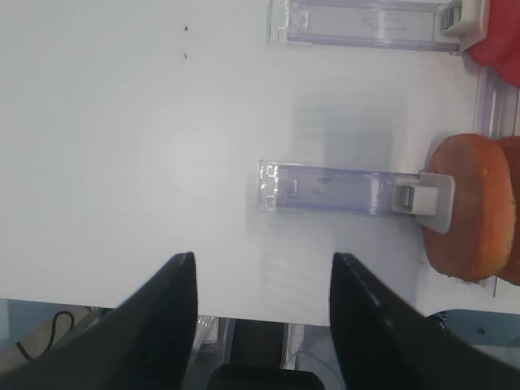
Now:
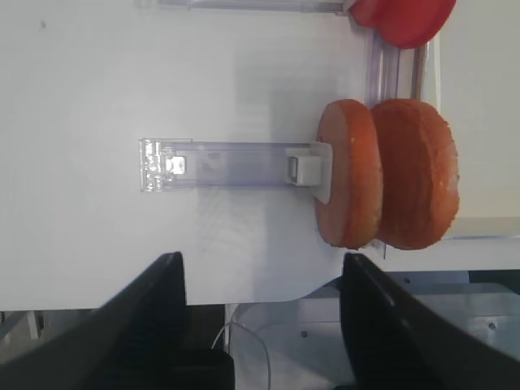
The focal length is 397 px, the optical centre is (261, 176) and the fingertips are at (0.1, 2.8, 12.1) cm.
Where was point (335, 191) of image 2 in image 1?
[458, 221]
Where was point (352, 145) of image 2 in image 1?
[484, 176]
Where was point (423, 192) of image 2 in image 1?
out of view
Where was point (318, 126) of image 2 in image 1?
[429, 159]
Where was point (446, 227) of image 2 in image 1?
out of view
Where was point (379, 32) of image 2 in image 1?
[496, 72]
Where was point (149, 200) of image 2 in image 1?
[262, 217]
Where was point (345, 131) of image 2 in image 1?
[475, 163]
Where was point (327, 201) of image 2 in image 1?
[446, 231]
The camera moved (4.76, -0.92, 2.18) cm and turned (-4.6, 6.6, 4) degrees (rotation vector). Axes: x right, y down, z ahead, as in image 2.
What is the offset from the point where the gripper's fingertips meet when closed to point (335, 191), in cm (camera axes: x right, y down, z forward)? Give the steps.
In image 1: (458, 221)
Lens distortion: small
Without the rotation = (458, 221) rotated by (4.6, -6.6, -4) degrees = (405, 176)
Parallax in x = 405 - 335 = 70 px
Pixels from centre = 405 - 261 = 144 px
Depth = (focal length * move right - pixels from centre * move ahead) / parallax = (397 * 4.76 - 144 * 2.18) / 70 = (1889.72 - 313.92) / 70 = 1575.8 / 70 = 22.5 cm
Right of the camera = (x - centre x) * depth / focal length = (335 - 261) * 22.5 / 397 = 4.2 cm
Down from the camera = (y - centre y) * depth / focal length = (191 - 176) * 22.5 / 397 = 0.9 cm
Offset = (right, down, depth) - fingertips = (4.2, 0.9, 22.5) - (0.1, 2.8, 12.1) = (4.1, -1.9, 10.4) cm
Between the fingers? no
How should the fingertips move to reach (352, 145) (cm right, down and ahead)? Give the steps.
In image 1: (484, 176)
Lens distortion: small
Without the rotation = (484, 176) rotated by (4.6, -6.6, -4) degrees = (427, 132)
Parallax in x = 427 - 352 = 75 px
Pixels from centre = 427 - 261 = 166 px
Depth = (focal length * move right - pixels from centre * move ahead) / parallax = (397 * 4.76 - 166 * 2.18) / 75 = (1889.72 - 361.88) / 75 = 1527.84 / 75 = 20.4 cm
Right of the camera = (x - centre x) * depth / focal length = (352 - 261) * 20.4 / 397 = 4.7 cm
Down from the camera = (y - centre y) * depth / focal length = (145 - 176) * 20.4 / 397 = -1.6 cm
Offset = (right, down, depth) - fingertips = (4.7, -1.6, 20.4) - (0.1, 2.8, 12.1) = (4.6, -4.4, 8.3) cm
Between the fingers? no
